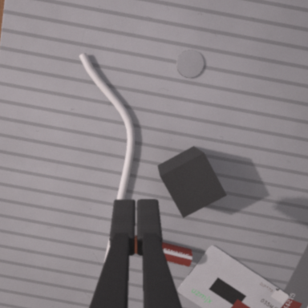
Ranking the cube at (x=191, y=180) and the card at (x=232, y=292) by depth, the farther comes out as the card.
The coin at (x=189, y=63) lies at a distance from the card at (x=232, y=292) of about 203 millimeters.
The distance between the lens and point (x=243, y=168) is 200 millimeters.
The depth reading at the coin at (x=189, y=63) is 182 millimeters.
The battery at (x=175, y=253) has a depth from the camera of 197 millimeters.
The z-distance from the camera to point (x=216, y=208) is 206 millimeters.
